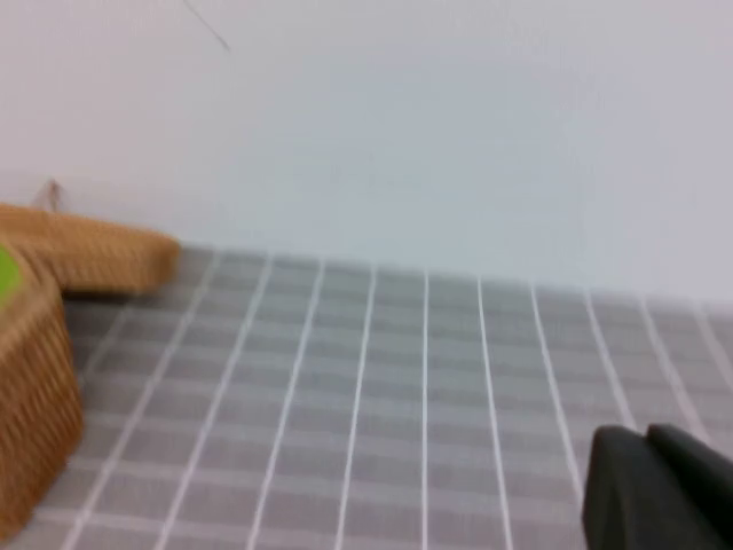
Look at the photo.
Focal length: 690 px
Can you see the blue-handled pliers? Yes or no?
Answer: No
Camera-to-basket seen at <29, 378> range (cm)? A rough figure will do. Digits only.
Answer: 37
